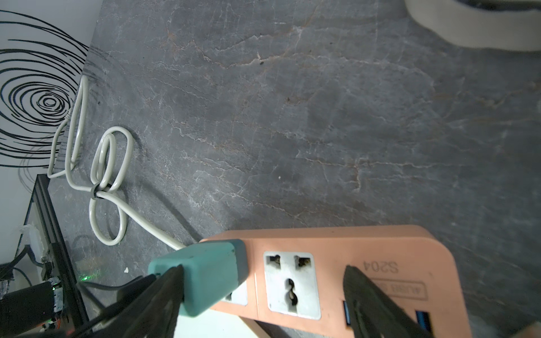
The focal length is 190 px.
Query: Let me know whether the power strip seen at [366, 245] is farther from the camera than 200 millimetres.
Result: No.
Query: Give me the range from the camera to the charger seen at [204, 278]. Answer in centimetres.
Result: About 9.9 centimetres from the camera.
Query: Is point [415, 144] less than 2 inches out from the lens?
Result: No.
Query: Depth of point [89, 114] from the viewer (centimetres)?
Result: Roughly 35.9 centimetres.
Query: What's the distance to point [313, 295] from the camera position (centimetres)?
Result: Point [313, 295] sits about 10.8 centimetres away.
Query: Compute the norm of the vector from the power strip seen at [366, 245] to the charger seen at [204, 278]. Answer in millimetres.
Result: Roughly 85 millimetres in a straight line.
